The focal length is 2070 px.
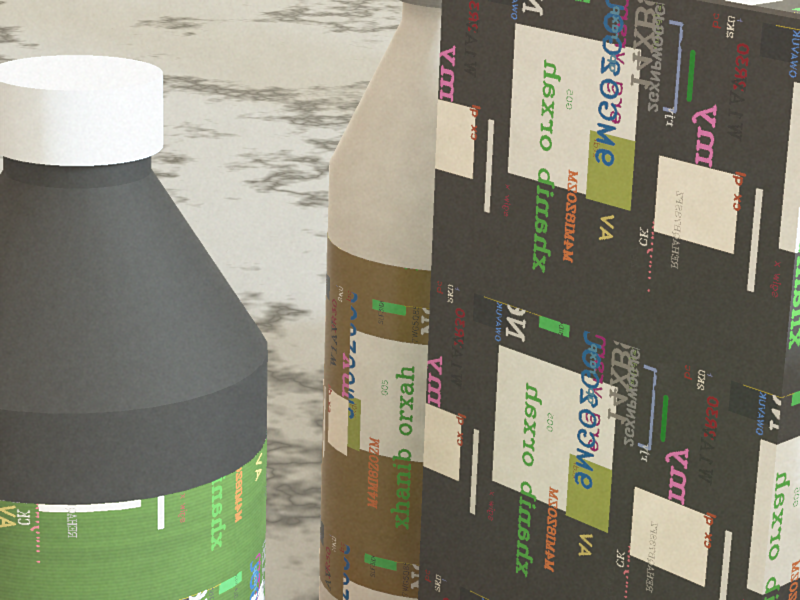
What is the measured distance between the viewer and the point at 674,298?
39.7cm

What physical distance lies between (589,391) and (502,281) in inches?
1.21

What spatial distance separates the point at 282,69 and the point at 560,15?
2.618 ft

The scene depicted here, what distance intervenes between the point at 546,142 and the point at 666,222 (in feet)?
0.109

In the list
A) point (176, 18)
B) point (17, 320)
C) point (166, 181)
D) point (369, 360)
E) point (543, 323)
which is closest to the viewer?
point (17, 320)

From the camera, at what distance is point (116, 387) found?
0.347 m

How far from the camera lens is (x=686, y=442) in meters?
0.402

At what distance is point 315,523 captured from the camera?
0.587 m

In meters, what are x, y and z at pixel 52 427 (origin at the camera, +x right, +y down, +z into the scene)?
(-0.058, 0.021, 0.345)

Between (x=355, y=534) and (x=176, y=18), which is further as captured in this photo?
(x=176, y=18)

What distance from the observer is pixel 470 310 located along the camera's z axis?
439 millimetres

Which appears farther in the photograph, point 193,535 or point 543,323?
point 543,323

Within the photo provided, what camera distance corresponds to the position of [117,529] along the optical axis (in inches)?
13.87

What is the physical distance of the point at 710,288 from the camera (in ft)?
1.280

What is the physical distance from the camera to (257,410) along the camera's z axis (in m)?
0.371

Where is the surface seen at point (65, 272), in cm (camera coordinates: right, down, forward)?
(-5.7, -0.5, 35.0)

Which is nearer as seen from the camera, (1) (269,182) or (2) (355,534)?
(2) (355,534)

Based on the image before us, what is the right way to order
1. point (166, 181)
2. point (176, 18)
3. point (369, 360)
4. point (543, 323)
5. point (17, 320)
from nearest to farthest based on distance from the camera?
point (17, 320) < point (543, 323) < point (369, 360) < point (166, 181) < point (176, 18)

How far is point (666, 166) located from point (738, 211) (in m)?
0.018

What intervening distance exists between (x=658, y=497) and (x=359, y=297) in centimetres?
10.1

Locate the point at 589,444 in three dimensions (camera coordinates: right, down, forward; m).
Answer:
(0.039, 0.029, 0.421)

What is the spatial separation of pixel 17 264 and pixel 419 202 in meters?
0.134

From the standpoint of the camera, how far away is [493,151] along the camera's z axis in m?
0.425
